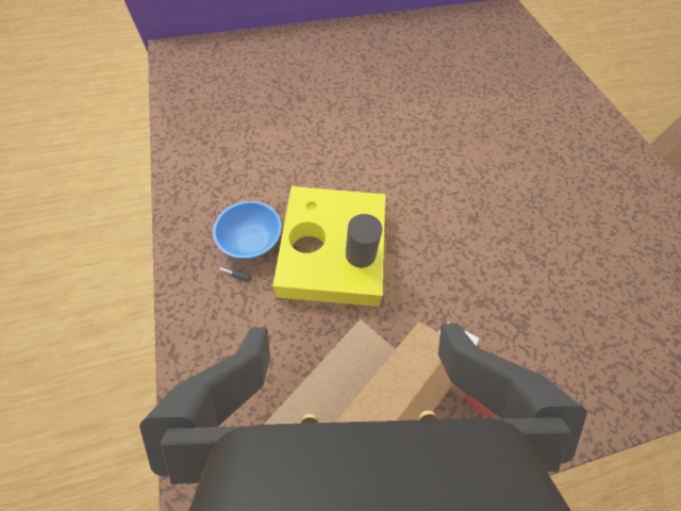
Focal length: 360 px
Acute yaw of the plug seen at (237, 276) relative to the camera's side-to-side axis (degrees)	19°
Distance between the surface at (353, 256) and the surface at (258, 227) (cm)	15cm
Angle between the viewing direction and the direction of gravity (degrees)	28°
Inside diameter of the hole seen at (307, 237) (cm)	4cm
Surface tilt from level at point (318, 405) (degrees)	0°
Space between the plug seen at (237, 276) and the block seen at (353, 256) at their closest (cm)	3cm
